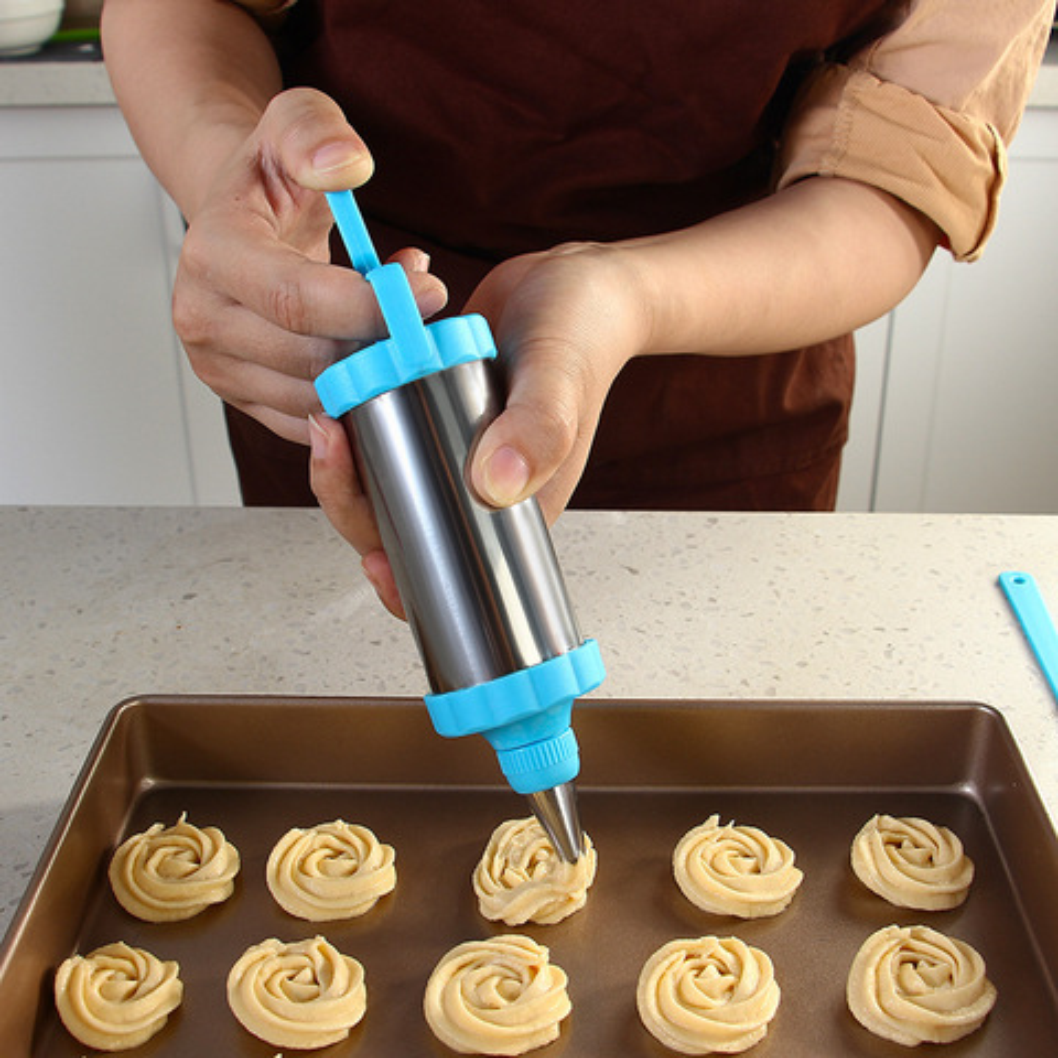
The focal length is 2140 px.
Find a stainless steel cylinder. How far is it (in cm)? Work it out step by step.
Location: (457, 532)
Endpoints: (404, 386), (505, 673)
Size in pixels = √((505 - 404)² + (673 - 386)²) = 304 px
Actual size ≈ 10.1 cm
Distance = focal length × actual size / size in pixels = 2140 × 10.1 / 304 = 71.1 cm
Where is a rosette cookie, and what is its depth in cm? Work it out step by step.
Location: (918, 986)
Endpoints: (849, 975), (995, 999)
Size in pixels = √((995 - 849)² + (999 - 975)²) = 148 px
Actual size ≈ 5.2 cm
Distance = focal length × actual size / size in pixels = 2140 × 5.2 / 148 = 75.2 cm
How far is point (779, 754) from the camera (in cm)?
85.3
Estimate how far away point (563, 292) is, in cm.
84.3
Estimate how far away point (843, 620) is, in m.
0.939
